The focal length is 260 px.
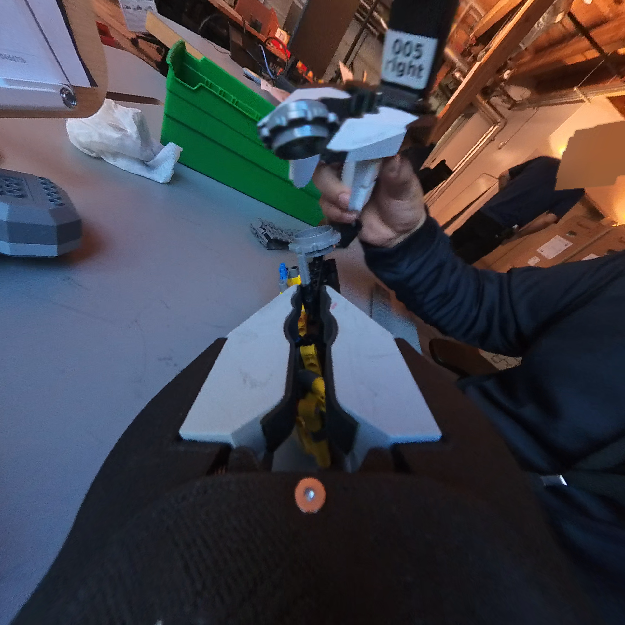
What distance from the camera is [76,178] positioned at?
24.3 centimetres

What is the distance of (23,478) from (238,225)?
302mm

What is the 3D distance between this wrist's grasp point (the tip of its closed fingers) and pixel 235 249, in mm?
192

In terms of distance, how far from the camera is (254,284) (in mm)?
287

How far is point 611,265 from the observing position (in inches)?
12.50

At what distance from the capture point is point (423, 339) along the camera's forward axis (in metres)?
1.194

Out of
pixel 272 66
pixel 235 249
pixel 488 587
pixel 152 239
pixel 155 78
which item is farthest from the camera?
pixel 272 66

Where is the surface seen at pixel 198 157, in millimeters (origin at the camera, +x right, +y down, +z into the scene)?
(-159, -216, 366)

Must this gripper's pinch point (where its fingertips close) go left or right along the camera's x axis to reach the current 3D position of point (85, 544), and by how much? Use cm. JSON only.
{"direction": "left", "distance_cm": 4.0}

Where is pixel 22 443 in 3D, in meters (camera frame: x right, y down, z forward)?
(-0.132, 0.060, 0.120)

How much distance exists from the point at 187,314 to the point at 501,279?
0.413m

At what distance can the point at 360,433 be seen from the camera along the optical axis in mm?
67

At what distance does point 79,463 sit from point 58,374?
0.050 m

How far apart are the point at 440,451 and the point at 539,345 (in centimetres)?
35.2

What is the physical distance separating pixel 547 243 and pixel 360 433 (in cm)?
392.4

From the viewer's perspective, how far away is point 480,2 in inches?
189.49

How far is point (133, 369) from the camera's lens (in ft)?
0.544

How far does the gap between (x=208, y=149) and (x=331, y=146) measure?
0.309 m

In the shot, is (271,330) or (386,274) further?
(386,274)

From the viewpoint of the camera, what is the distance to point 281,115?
0.117 meters

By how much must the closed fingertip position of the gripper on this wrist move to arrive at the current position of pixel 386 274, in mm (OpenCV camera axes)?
(98, -35, 193)

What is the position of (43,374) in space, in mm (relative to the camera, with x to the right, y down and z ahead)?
(-143, 33, 140)

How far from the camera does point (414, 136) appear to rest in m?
0.170

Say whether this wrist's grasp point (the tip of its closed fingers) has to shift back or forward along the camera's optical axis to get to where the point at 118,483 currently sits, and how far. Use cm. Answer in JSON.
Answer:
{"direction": "back", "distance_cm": 9.7}

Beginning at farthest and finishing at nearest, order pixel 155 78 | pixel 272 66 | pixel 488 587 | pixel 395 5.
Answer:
pixel 272 66
pixel 155 78
pixel 395 5
pixel 488 587

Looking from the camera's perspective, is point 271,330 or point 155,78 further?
point 155,78
